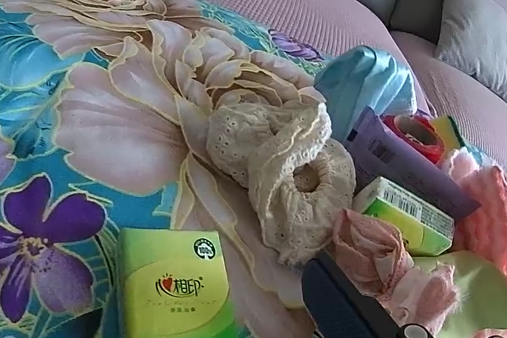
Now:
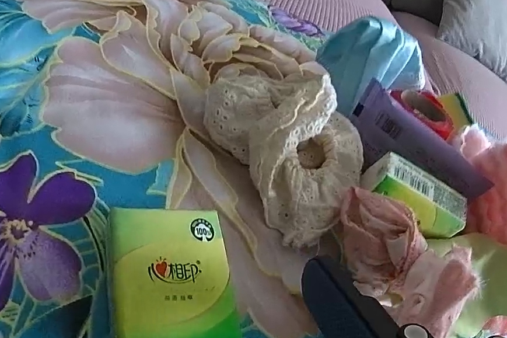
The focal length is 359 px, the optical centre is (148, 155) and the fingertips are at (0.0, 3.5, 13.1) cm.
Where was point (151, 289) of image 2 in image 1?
[158, 302]
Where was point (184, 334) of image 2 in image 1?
out of view
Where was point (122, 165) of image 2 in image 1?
[130, 188]
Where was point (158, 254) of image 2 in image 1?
[165, 271]
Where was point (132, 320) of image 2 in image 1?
[140, 330]
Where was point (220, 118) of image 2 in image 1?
[222, 144]
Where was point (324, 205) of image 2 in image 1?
[318, 226]
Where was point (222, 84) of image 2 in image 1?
[224, 112]
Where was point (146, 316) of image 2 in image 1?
[153, 326]
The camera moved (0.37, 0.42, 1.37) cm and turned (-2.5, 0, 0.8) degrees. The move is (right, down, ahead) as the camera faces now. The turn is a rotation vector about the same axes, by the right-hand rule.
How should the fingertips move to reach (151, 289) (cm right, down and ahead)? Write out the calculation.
In image 1: (158, 302)
Lens distortion: small
With the camera's turn undone = (158, 302) rotated by (2.5, 0, -0.8) degrees = (160, 284)
Shift in x = 160 − 151 = 9 px, too small to triangulate
Depth by eye ≈ 12.1 cm
Right of the camera ≈ 0.1 cm
Down from the camera ≈ 4.7 cm
Offset = (right, down, depth) − fingertips = (0.1, 4.7, 12.1) − (0.0, 3.5, 13.1) = (0.1, 1.2, -1.0) cm
Between the fingers? yes
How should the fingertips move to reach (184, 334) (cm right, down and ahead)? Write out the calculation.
In image 1: out of view, so can't triangulate
Depth by eye ≈ 11.3 cm
Right of the camera ≈ 1.3 cm
Down from the camera ≈ 6.2 cm
Offset = (right, down, depth) − fingertips = (1.3, 6.2, 11.3) − (0.0, 3.5, 13.1) = (1.3, 2.7, -1.8) cm
Between the fingers? no
